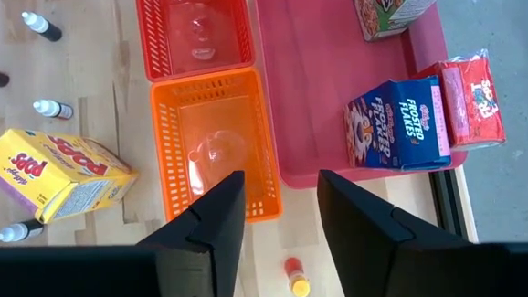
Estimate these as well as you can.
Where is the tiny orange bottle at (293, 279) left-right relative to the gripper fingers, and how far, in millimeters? right: 21
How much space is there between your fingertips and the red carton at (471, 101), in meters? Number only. 0.196
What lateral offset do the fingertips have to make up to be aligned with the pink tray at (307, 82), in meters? right: 0.045
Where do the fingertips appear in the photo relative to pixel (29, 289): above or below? Above
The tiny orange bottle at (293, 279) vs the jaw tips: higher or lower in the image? Lower
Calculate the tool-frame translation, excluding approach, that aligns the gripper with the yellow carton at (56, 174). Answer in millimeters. left: 166 and down: 50
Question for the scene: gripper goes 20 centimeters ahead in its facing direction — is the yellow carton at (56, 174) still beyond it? No
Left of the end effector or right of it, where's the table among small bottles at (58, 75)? left
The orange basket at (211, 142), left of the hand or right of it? left
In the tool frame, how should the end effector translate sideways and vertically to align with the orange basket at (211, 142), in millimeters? left: 69 and down: 73
